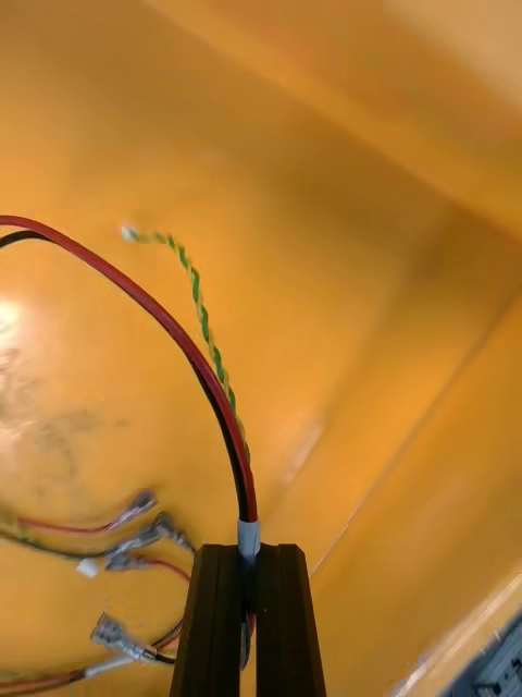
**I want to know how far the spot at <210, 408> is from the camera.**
16.6cm

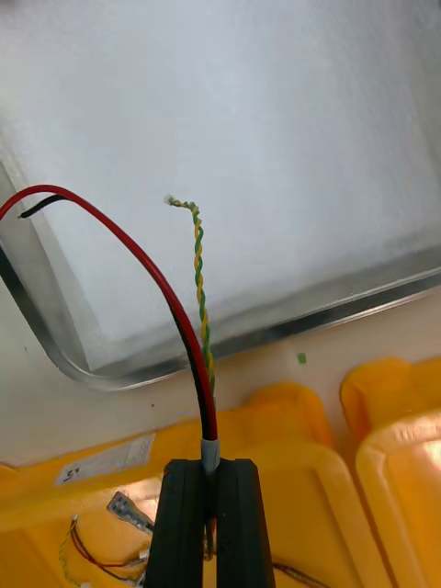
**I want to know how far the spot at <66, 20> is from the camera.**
18.5cm

